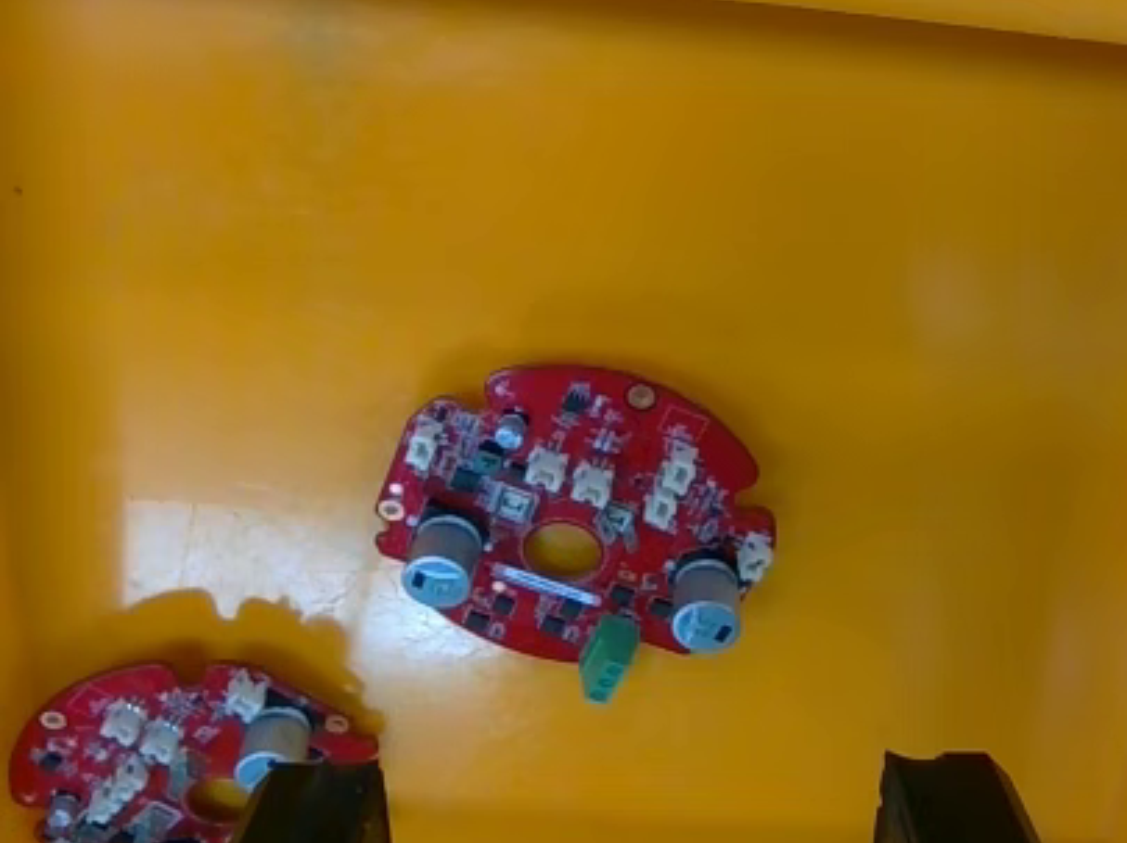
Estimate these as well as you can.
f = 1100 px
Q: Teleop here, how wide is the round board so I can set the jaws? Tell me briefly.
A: Around 8.6 cm, I'd say.
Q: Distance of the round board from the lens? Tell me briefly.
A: Looks like 25.4 cm.
